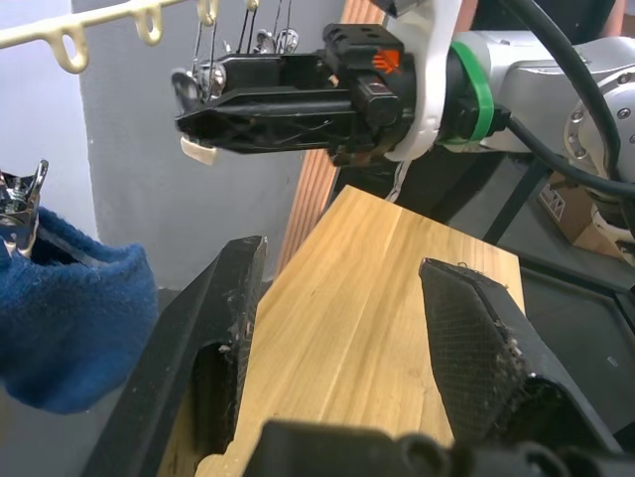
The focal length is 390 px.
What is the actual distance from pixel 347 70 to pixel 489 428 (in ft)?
0.456

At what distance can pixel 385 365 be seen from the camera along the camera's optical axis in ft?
1.232

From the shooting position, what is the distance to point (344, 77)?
16.2 cm

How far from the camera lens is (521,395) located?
0.201 feet

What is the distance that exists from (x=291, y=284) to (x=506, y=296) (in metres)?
0.379

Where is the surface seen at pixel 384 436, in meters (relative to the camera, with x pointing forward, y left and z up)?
(0.049, -0.009, -0.025)

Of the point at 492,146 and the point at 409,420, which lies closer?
the point at 492,146

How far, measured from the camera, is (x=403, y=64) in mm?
164

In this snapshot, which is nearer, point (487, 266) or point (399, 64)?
point (399, 64)

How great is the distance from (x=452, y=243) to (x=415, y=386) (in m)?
0.274

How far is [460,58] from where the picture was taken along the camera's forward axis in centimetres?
17.5

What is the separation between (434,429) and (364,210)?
36.9 centimetres

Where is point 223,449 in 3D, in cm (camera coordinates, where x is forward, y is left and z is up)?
(7.1, 1.7, -3.9)

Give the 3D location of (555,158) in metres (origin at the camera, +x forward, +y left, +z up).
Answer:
(0.179, -0.113, 0.037)

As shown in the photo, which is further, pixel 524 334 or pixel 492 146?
pixel 492 146

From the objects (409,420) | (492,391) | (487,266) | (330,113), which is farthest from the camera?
(487,266)

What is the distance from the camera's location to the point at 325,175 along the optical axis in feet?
1.800

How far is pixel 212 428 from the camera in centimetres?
6.7

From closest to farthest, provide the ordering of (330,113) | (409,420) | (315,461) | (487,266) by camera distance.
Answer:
(315,461)
(330,113)
(409,420)
(487,266)

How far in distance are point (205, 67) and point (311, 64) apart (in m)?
0.049

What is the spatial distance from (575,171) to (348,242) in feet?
1.238

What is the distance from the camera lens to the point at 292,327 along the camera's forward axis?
39.7cm

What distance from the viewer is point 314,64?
0.179 m
